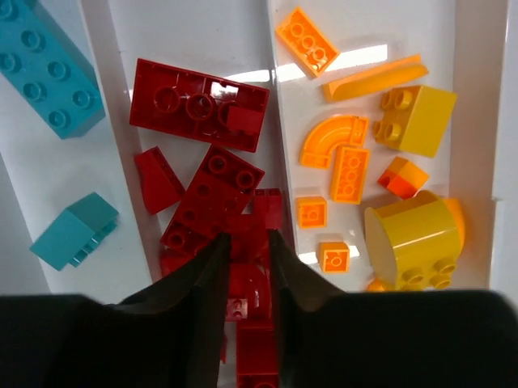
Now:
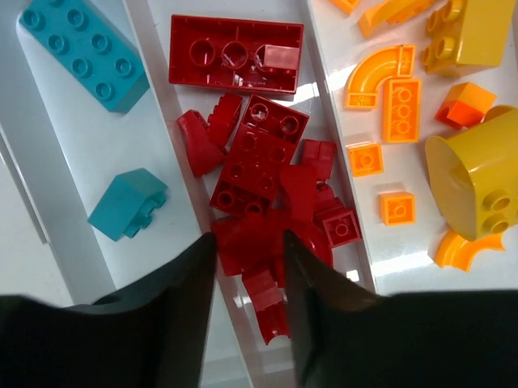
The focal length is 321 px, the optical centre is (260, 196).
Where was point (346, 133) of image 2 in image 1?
[296, 185]
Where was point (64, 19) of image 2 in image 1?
[17, 39]
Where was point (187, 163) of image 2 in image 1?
[141, 201]
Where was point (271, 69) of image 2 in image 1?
[234, 129]
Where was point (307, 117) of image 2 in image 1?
[262, 173]
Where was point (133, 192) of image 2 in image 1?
[81, 227]
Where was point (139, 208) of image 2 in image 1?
[87, 242]
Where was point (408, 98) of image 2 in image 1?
[356, 165]
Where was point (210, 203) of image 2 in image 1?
[161, 240]
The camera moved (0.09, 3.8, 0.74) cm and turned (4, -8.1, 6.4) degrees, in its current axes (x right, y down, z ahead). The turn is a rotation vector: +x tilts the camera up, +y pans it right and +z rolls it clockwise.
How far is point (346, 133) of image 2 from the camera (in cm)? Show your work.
In image 1: (296, 185)
Lens distortion: small
Without the rotation = (296, 185) rotated by (-4, 8.1, -6.4) degrees = (343, 201)
Shift in y = 201 - 133 = 68 px
Pixels from centre = 201 - 196 = 5 px
Depth = (focal length * move down - pixels from centre * move ahead) / shift = (321 * 3.8 - 5 * 0.74) / 68 = (1219.8 - 3.7) / 68 = 1216.1 / 68 = 17.9 cm
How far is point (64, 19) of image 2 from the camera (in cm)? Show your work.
In image 1: (17, 39)
Lens distortion: small
Without the rotation = (17, 39) rotated by (-4, 8.1, -6.4) degrees = (75, 101)
Shift in y = 101 - 19 = 82 px
Pixels from centre = 101 - 196 = -95 px
Depth = (focal length * move down - pixels from centre * move ahead) / shift = (321 * 3.8 - (-95) * 0.74) / 82 = (1219.8 - (-70.3)) / 82 = 1290.1 / 82 = 15.7 cm
